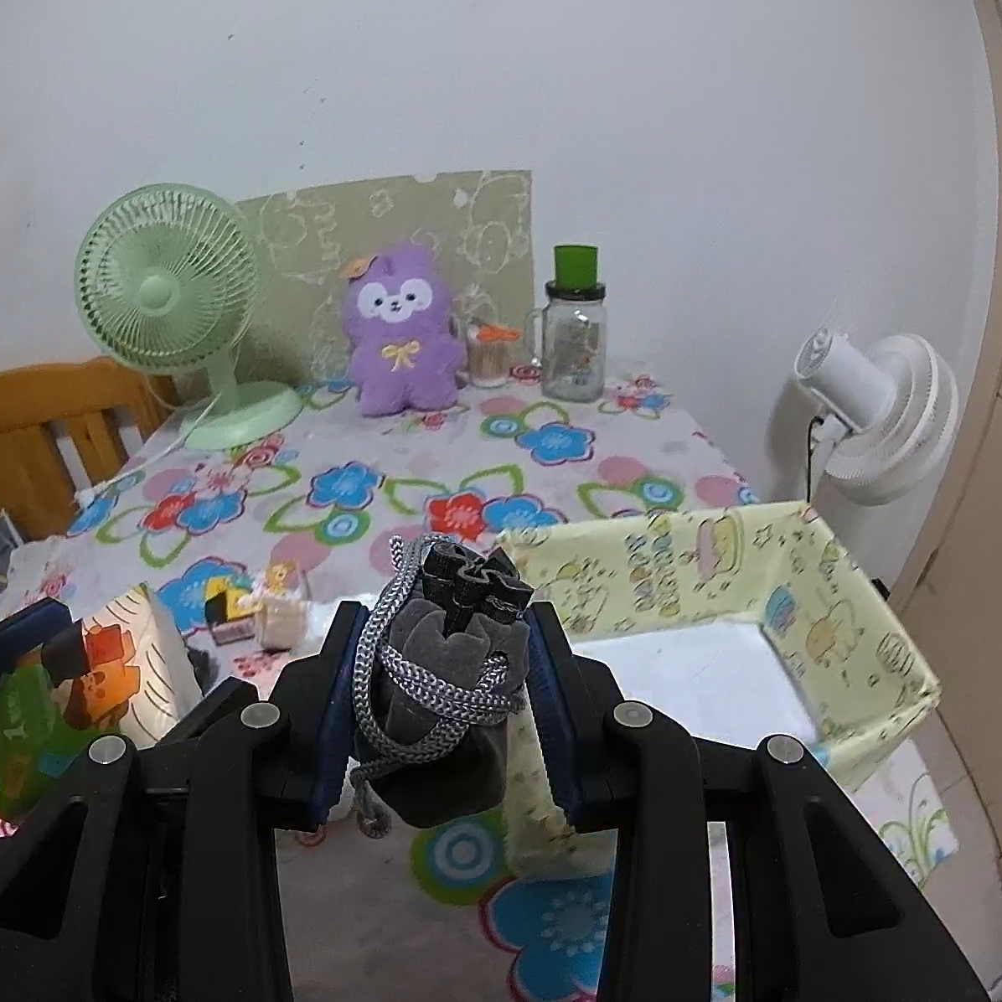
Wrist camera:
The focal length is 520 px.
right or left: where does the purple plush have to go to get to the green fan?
left
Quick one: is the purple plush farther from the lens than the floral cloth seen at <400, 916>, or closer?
farther
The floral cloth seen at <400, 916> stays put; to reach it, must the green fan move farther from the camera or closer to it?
closer
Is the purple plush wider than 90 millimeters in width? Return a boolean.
true
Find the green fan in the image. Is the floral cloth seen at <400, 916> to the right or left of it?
right
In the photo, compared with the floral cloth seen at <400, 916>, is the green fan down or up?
up
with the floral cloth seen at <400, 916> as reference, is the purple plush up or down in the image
up
